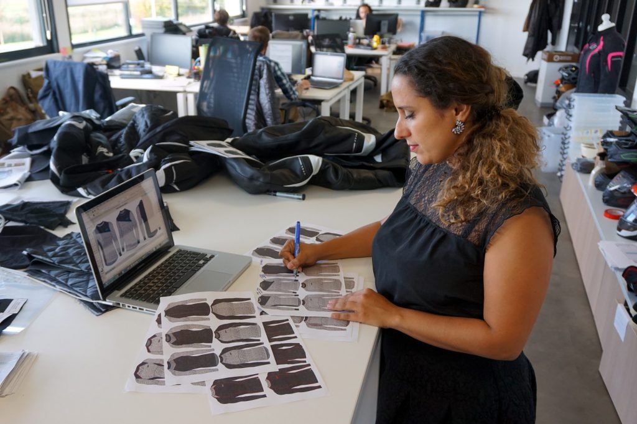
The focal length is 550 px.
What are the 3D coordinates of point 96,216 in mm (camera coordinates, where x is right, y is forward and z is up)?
(-499, 1224, -10)

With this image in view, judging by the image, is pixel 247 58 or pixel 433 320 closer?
pixel 433 320

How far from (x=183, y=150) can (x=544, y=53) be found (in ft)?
21.1

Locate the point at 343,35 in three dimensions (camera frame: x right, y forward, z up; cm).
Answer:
(33, 727, 236)

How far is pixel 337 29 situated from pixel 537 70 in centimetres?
344

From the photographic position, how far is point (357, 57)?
326 inches

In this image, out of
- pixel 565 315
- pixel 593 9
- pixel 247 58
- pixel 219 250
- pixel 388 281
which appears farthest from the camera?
pixel 593 9

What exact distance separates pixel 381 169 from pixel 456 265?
979 millimetres

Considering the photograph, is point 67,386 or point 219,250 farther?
point 219,250

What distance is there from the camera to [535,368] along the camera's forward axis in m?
2.38

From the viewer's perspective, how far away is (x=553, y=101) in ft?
23.4

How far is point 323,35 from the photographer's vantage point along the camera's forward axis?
702cm

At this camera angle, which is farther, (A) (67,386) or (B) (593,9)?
(B) (593,9)

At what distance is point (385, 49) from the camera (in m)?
7.45

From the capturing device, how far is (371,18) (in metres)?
8.00

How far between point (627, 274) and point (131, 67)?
4.31m

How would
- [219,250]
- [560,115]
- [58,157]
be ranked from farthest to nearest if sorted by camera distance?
1. [560,115]
2. [58,157]
3. [219,250]

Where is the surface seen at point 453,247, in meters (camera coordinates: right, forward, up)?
(0.30, 1.20, -0.08)

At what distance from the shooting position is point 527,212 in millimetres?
1112

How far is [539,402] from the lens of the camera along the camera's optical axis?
2.18 metres

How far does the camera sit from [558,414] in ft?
6.97

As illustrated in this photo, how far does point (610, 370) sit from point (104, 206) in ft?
6.66

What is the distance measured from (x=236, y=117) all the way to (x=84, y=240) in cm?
250
